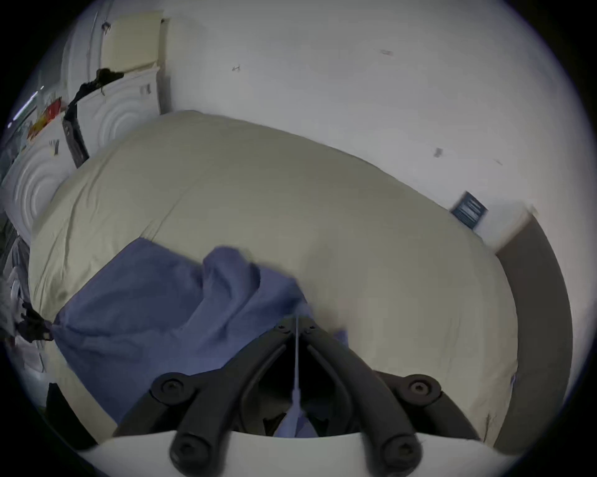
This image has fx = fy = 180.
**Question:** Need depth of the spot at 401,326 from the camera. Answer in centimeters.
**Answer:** 24.9 cm

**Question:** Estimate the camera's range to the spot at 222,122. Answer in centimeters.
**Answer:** 64.8 cm

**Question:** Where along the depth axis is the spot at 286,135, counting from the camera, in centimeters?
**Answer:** 63.8 cm

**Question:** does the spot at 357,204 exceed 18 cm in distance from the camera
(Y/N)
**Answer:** Y

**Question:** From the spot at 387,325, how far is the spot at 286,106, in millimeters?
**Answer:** 853 mm

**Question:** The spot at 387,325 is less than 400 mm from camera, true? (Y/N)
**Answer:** Y

